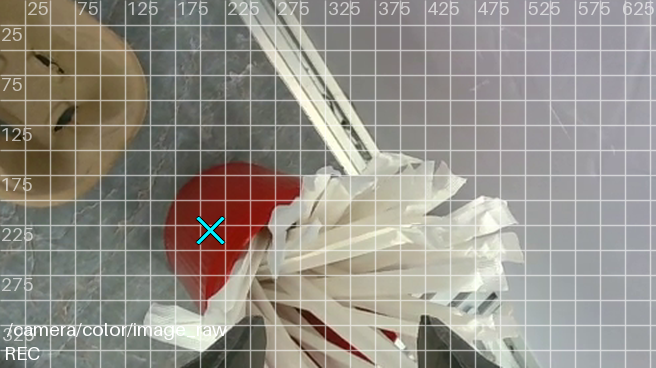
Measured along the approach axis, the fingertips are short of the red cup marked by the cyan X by 10.1 cm.
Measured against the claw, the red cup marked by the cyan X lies left.
